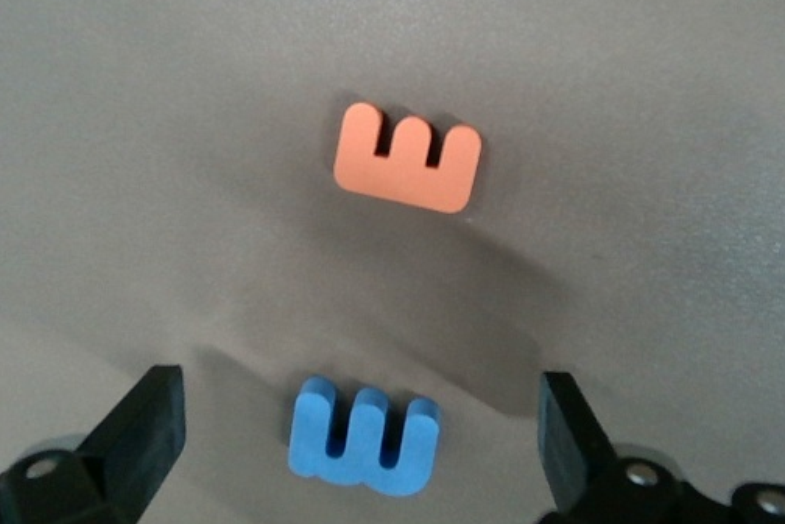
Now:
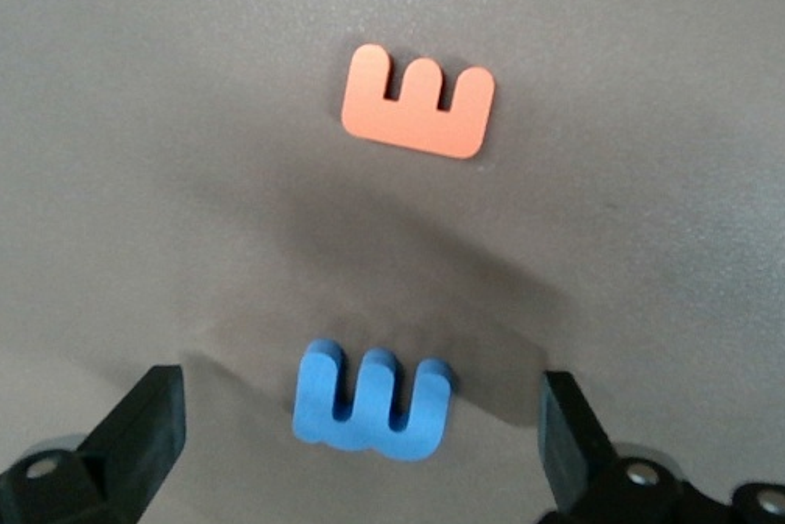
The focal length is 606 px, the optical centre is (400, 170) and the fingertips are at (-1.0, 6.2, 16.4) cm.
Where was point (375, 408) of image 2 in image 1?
[367, 446]
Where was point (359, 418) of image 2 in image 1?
[351, 456]
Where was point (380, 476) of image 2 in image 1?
[373, 508]
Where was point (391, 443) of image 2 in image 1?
[382, 479]
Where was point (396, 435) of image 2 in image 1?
[387, 472]
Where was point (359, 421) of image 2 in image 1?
[351, 458]
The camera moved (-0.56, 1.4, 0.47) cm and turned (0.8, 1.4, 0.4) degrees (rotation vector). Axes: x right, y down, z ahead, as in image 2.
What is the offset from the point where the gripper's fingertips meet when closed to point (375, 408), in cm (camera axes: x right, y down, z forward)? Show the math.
Match in image 1: (367, 446)
Lens distortion: small
With the camera's turn undone = (367, 446) rotated by (-0.8, -1.4, -0.4) degrees = (354, 457)
Disparity in y = 457 − 408 = 49 px
Pixels from centre = 457 − 170 = 287 px
Depth = (focal length × move down − pixels from centre × move ahead) ÷ disparity = (606 × 1.4 − 287 × 0.47) ÷ 49 = (848.4 − 134.89) ÷ 49 = 713.51 ÷ 49 = 14.6 cm
Right of the camera = (x − centre x) × depth ÷ focal length = (375 − 400) × 14.6 ÷ 606 = -0.6 cm
Down from the camera = (y − centre y) × depth ÷ focal length = (408 − 170) × 14.6 ÷ 606 = 5.7 cm
Offset = (right, down, depth) − fingertips = (-0.6, 5.7, 14.6) − (-1.0, 6.2, 16.4) = (0.4, -0.5, -1.8) cm
If I closed now, would that point be between the fingertips? yes
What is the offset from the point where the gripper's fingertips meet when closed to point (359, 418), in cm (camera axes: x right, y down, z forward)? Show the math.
Match in image 1: (351, 456)
Lens distortion: small
With the camera's turn undone = (351, 456) rotated by (-0.8, -1.4, -0.4) degrees = (338, 467)
Disparity in y = 467 − 418 = 49 px
Pixels from centre = 467 − 170 = 297 px
Depth = (focal length × move down − pixels from centre × move ahead) ÷ disparity = (606 × 1.4 − 297 × 0.47) ÷ 49 = (848.4 − 139.59) ÷ 49 = 708.81 ÷ 49 = 14.5 cm
Right of the camera = (x − centre x) × depth ÷ focal length = (359 − 400) × 14.5 ÷ 606 = -1.0 cm
Down from the camera = (y − centre y) × depth ÷ focal length = (418 − 170) × 14.5 ÷ 606 = 5.9 cm
Offset = (right, down, depth) − fingertips = (-1.0, 5.9, 14.5) − (-1.0, 6.2, 16.4) = (0.0, -0.3, -1.9) cm
If I closed now, would that point be between the fingertips? yes
